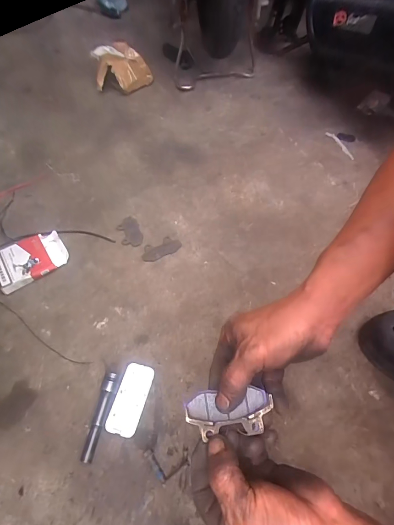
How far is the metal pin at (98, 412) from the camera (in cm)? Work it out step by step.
Opposite edges: (112, 371), (85, 464)
Physical size ≈ 12.8 cm
Apparent size = √((112 - 85)² + (464 - 371)²) = 97 px
Focal length ≈ 310 px
Depth = focal length × physical size / apparent size = 310 × 12.8 / 97 = 40.9 cm
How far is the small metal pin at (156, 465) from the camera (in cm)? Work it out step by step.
Opposite edges: (147, 449), (163, 483)
Physical size ≈ 4.6 cm
Apparent size = √((163 - 147)² + (483 - 449)²) = 38 px
Depth = focal length × physical size / apparent size = 310 × 4.6 / 38 = 37.5 cm
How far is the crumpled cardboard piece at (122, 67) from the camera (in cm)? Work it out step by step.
Opposite edges: (96, 78), (153, 78)
Physical size ≈ 16.6 cm
Apparent size = 153 - 96 = 57 px
Depth = focal length × physical size / apparent size = 310 × 16.6 / 57 = 90.3 cm
